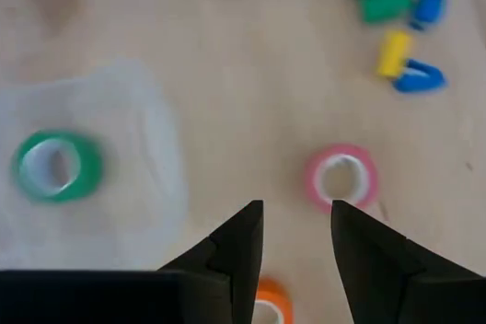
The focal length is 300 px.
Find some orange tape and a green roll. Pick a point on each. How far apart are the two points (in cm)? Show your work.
Orange tape: at (271, 295), depth: about 25.2 cm
Green roll: at (52, 185), depth: about 25.8 cm
Gap across the image: about 21.3 cm
Depth gap = 25.8 - 25.2 = 0.6 cm
Distance = sqrt(gap across the image^2 + depth gap^2) = sqrt(21.3^2 + 0.6^2) = 21.3 cm
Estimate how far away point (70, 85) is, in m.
0.269
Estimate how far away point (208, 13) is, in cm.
26.9
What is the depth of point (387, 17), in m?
0.258
